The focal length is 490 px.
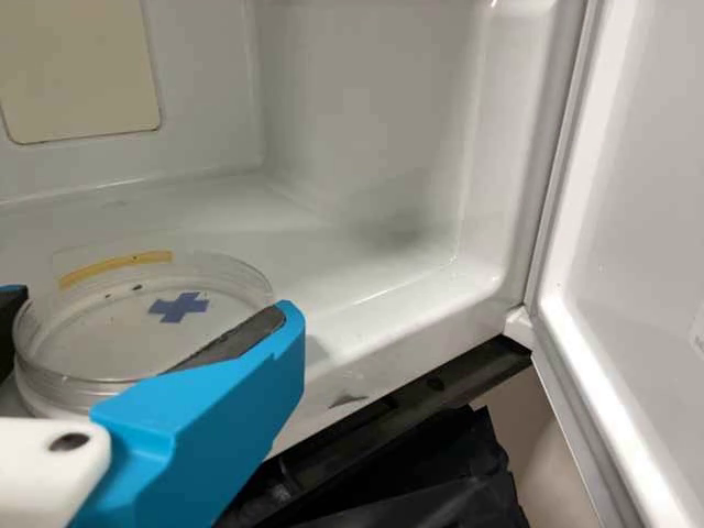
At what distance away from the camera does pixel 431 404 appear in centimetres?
24.4

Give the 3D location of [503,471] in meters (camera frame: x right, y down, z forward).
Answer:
(0.078, 0.107, 0.257)

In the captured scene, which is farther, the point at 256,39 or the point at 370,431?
the point at 256,39

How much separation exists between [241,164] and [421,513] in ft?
0.980

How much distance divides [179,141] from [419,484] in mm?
298

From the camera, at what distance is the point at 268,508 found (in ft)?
0.674

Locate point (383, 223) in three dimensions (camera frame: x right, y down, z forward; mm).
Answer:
(20, -25, 315)

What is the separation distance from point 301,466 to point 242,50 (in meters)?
0.307

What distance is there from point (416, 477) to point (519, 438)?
6.5 cm

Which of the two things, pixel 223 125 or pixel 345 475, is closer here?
pixel 345 475

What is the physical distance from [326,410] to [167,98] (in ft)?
0.905

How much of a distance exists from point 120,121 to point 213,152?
0.071 m

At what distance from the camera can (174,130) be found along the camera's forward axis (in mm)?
382

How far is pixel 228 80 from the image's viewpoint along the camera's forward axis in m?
0.385

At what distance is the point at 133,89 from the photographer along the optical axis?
35.5 centimetres

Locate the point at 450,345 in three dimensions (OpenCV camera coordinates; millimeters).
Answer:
(48, 40, 240)

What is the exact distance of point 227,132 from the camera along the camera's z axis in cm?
40.1

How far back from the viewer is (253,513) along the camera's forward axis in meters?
0.204

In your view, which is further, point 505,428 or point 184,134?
point 184,134

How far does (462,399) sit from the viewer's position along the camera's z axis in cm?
25.0

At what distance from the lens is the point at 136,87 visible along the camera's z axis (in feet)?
1.168
